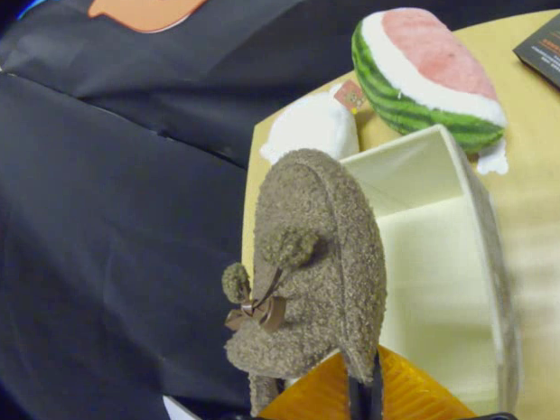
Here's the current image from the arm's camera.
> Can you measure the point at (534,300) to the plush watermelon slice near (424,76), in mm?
292 millimeters.
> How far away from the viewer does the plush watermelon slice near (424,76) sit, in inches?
9.4 inches.
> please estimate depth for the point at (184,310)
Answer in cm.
93.0 centimeters.
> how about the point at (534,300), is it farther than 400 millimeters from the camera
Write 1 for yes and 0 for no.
0
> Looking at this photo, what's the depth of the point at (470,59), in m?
0.231 meters.
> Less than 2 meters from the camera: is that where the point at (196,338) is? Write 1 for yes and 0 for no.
1
